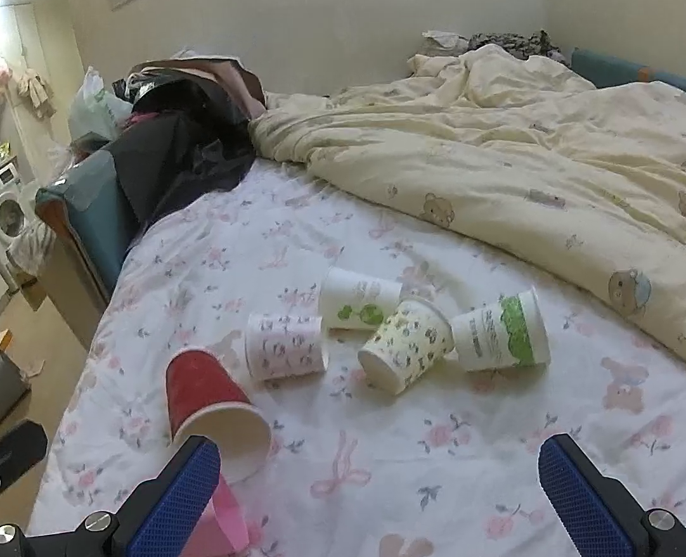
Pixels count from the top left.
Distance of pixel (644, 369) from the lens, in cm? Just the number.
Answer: 28.3
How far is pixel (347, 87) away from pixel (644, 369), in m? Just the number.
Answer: 1.495
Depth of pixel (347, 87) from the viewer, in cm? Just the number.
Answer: 146.9
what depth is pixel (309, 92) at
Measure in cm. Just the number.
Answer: 147.9
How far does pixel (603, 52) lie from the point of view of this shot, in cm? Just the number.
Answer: 101.5
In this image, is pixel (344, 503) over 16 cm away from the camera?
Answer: Yep.
